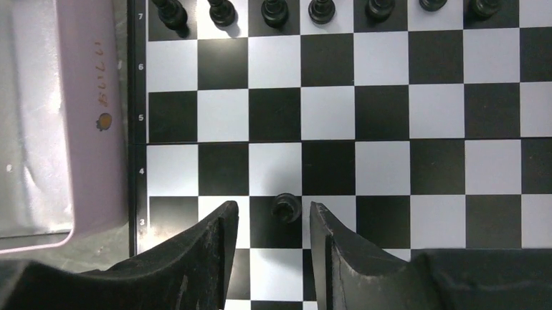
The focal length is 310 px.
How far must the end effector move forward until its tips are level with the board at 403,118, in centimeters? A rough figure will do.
6 cm
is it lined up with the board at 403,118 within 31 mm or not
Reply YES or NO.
NO
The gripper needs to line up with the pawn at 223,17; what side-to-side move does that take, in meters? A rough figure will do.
left 0.03 m
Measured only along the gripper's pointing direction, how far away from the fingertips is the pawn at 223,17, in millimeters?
107 mm
